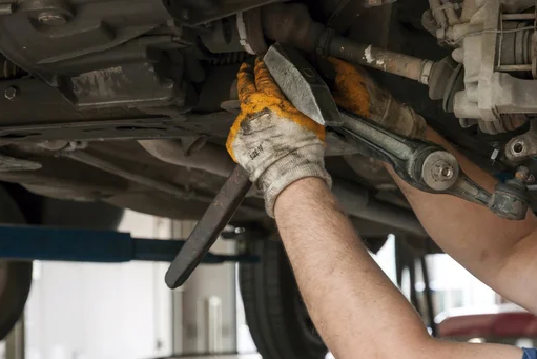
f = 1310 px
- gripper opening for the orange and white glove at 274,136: 0.11 m
